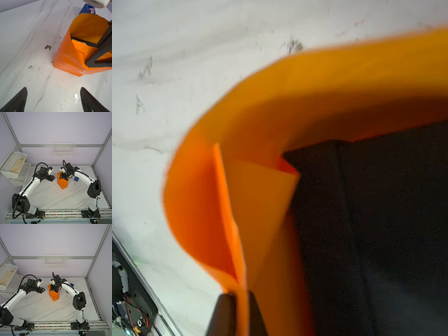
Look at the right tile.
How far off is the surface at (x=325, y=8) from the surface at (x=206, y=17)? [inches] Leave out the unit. 5.9
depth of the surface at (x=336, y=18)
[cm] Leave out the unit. 24.3
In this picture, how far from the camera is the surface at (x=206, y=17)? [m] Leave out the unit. 0.312
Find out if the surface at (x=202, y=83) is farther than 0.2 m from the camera yes
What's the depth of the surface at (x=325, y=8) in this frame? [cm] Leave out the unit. 24.6
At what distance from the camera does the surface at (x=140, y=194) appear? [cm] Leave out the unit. 41.2
